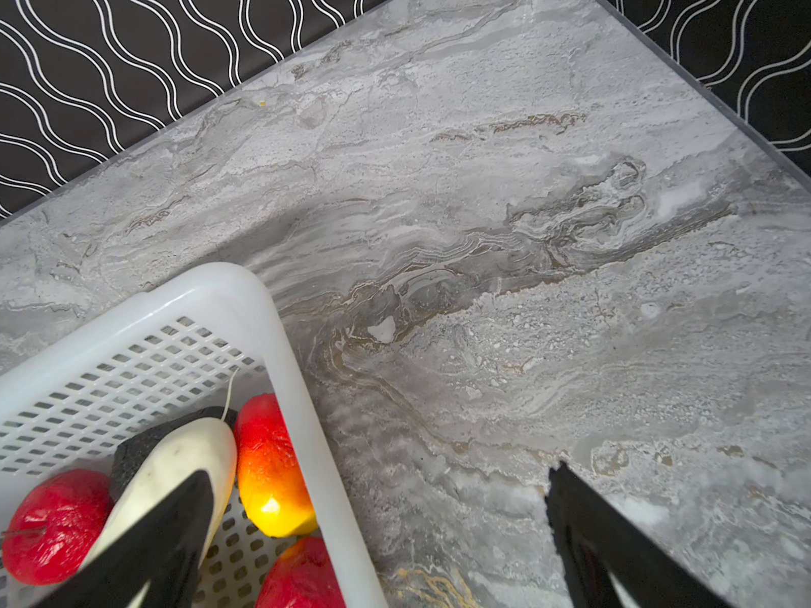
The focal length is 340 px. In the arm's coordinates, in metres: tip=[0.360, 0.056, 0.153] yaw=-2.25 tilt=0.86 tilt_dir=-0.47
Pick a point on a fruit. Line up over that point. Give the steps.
Fruit: at (56, 526)
Where the gripper would land: (428, 456)
Error right in the picture ≈ -0.209 m
Error up in the picture ≈ -0.034 m
Picture right, in the arm's axes = (cos(yaw), sin(yaw)) = (cos(-2.25), sin(-2.25)) = (-0.628, -0.778)
Picture up, in the arm's axes = (-sin(yaw), cos(yaw)) = (0.778, -0.628)
Move = error right * picture right + error up * picture up = -0.209 * (-0.628, -0.778) + (-0.034) * (0.778, -0.628) = (0.105, 0.184) m
Target = tip + move = (0.360, 0.056) + (0.105, 0.184) = (0.465, 0.240) m
Distance to move = sqrt(0.105^2 + 0.184^2) = 0.212 m
Lined up before the move (within 0.02 m)? 0.212 >= 0.02, so no
